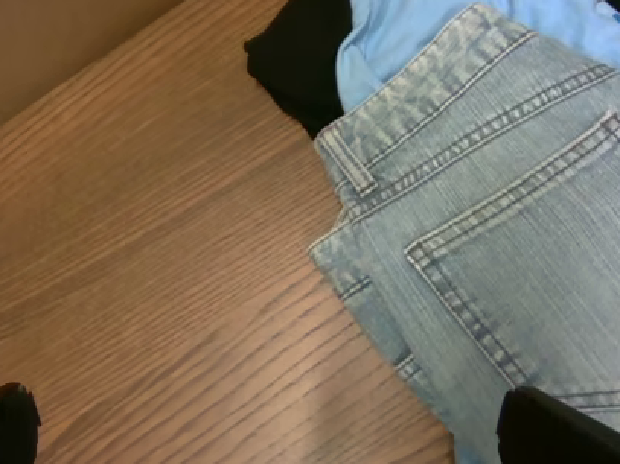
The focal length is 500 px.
Distance and direction, both horizontal and vertical, from the gripper's aim to the black garment located at [294, 58] (centimetres)? Answer in JSON. Positive means right and up.
Answer: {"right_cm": 1.7, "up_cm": 3.8}
Fingers closer to the denim shorts located at [546, 263] or the sky-blue garment located at [424, 3]? Answer in JSON.
Answer: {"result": "denim shorts"}
Camera distance of the black garment located at [294, 58] (centimetres)? Answer in JSON.
Answer: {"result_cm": 34.0}
